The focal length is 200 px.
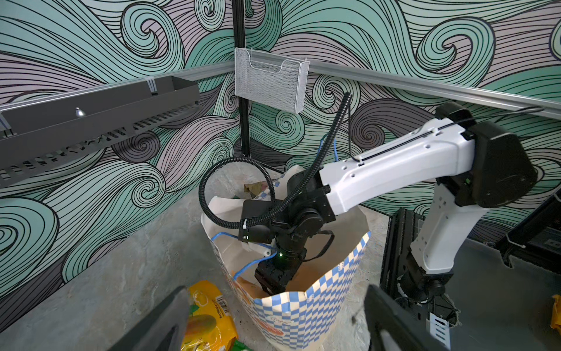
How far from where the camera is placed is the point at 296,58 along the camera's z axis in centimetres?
65.6

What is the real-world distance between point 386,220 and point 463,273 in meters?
0.233

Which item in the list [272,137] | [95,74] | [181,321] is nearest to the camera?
[181,321]

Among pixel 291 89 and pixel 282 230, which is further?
pixel 291 89

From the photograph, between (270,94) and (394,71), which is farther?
(270,94)

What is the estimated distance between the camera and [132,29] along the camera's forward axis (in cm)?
48.0

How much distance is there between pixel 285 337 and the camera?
30.1 centimetres

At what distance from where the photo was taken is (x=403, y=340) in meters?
0.066

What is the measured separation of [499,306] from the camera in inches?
19.77

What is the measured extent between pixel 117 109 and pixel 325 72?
57.4cm

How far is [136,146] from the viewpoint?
0.586 m

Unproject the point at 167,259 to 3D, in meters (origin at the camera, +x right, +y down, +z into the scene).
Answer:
(-0.316, 0.213, 0.570)

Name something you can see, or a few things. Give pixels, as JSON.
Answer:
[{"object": "blue cord handles", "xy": [224, 235]}]

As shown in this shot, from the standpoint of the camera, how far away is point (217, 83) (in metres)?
0.755

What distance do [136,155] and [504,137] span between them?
77.5 cm

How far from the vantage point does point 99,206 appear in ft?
1.802

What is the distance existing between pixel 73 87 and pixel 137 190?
29.7cm

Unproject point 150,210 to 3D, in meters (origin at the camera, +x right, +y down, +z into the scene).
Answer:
(-0.440, 0.098, 0.686)
